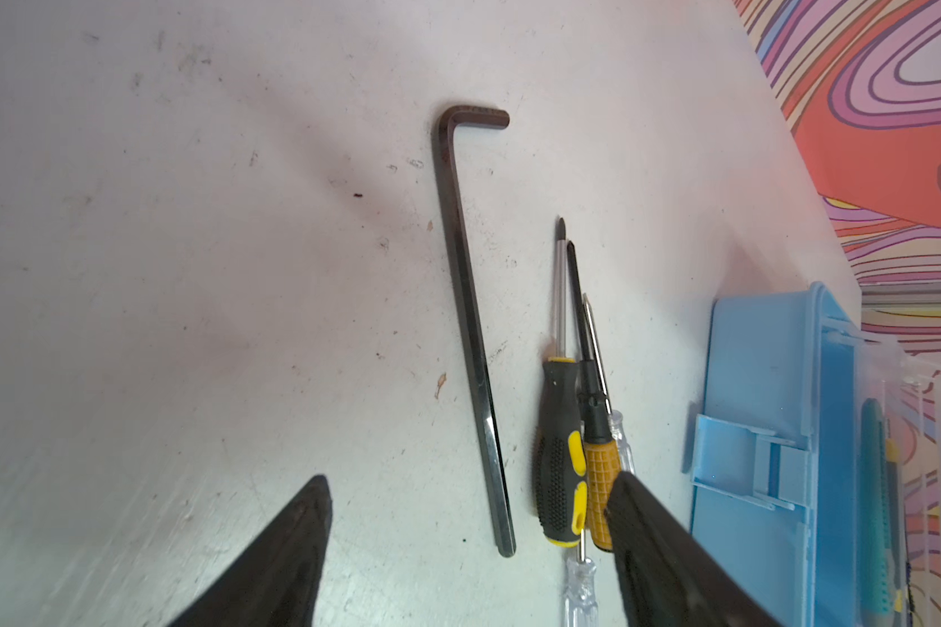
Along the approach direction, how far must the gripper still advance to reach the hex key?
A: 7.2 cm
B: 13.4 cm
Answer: B: 13.4 cm
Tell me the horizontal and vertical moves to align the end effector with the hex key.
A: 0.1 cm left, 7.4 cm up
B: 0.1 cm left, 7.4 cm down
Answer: A: 0.1 cm left, 7.4 cm up
